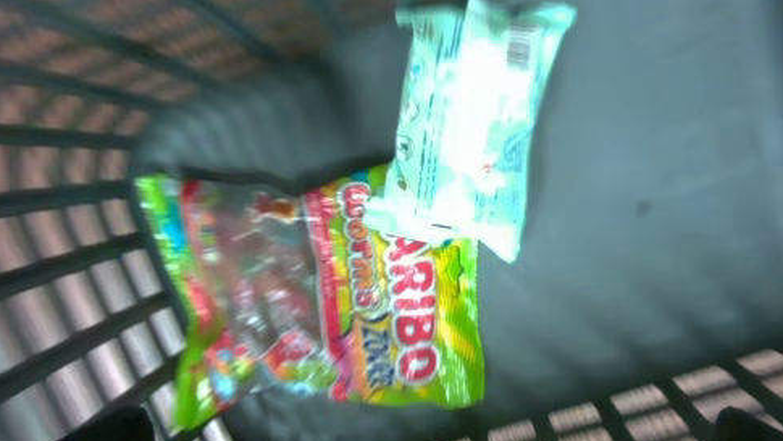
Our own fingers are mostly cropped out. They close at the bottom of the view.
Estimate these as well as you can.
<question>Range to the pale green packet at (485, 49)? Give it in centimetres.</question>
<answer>24.7cm.</answer>
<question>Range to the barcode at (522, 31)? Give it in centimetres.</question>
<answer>24.8cm.</answer>
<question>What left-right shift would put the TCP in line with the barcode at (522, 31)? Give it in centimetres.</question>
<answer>Right by 4.7cm.</answer>
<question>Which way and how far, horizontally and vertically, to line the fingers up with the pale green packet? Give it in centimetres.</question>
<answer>Right by 2.9cm, then up by 4.9cm.</answer>
